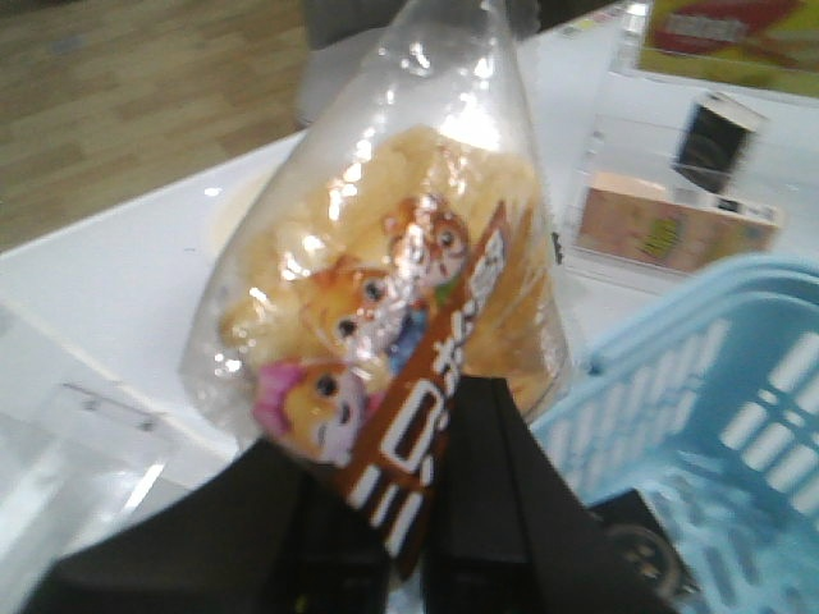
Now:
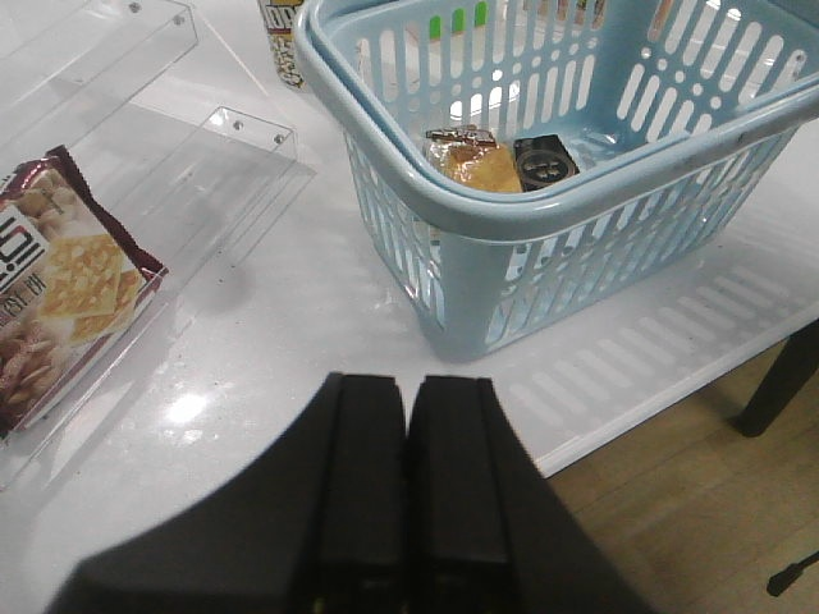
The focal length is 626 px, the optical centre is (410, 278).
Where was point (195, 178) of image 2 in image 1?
hidden
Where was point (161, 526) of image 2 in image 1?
on the gripper
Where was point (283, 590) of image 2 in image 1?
on the gripper
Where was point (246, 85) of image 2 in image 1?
hidden
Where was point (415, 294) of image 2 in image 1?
out of view
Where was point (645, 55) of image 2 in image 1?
[767, 399]
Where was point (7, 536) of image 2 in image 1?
out of view
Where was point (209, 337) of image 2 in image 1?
out of view
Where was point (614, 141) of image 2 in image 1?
[723, 470]
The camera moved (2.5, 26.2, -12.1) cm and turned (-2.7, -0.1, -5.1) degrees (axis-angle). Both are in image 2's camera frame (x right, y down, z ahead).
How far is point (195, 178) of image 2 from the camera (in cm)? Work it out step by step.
Match in image 1: hidden, so can't triangulate
Depth: about 56.5 cm
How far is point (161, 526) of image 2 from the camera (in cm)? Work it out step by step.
Match in image 1: it moves with the camera, so can't triangulate
Depth: about 6.9 cm
